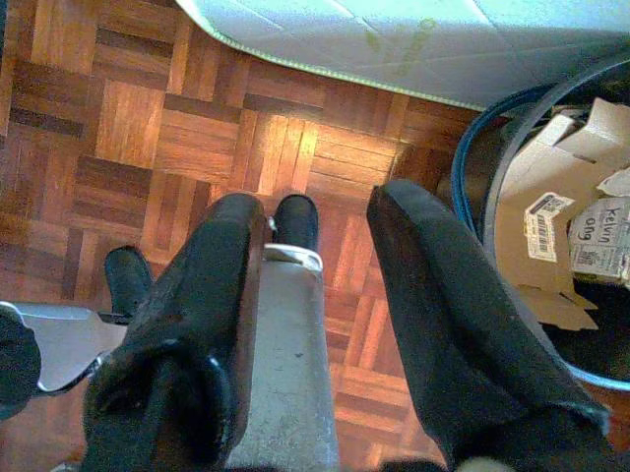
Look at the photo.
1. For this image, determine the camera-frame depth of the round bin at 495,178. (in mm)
343 millimeters.
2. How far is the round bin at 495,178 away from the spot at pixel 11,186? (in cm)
74.0 centimeters.
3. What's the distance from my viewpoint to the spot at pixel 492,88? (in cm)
50.0 centimeters.
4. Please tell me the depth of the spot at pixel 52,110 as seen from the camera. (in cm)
64.8 centimeters.
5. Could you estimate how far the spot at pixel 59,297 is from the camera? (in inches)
26.9 inches.
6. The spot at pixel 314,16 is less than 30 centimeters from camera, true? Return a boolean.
False
